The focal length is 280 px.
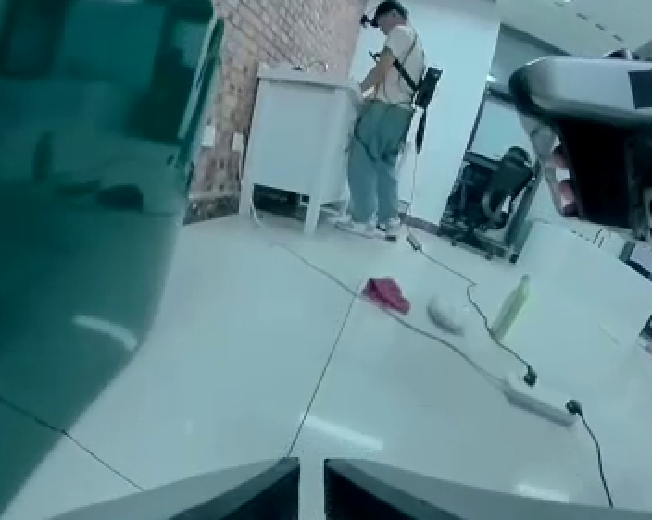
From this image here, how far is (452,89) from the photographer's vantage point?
2.774 m

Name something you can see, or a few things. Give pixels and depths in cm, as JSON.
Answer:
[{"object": "person", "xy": [386, 119], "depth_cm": 162.7}, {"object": "white cabinet", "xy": [299, 145], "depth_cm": 144.4}]

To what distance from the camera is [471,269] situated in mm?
1899

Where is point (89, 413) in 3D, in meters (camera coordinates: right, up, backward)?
(-0.323, -0.192, -0.265)

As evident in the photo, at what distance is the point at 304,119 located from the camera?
1.402 m

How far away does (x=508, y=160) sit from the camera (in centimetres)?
259.1

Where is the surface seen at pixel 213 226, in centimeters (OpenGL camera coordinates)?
(-50.7, 16.6, -124.3)

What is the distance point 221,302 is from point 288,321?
0.169 metres

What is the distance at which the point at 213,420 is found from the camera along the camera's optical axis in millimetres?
325

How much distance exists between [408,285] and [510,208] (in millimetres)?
2341

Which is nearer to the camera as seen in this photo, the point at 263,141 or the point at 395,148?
the point at 263,141

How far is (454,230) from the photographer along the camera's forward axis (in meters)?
3.230

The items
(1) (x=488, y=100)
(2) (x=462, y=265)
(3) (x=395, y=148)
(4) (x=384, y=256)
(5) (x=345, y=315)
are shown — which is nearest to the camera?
(5) (x=345, y=315)

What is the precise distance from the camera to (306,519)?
0.739 ft

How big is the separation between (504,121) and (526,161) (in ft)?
2.637

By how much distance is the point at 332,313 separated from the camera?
0.721m

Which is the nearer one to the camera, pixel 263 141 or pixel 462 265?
pixel 263 141

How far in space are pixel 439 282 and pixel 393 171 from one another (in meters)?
0.809
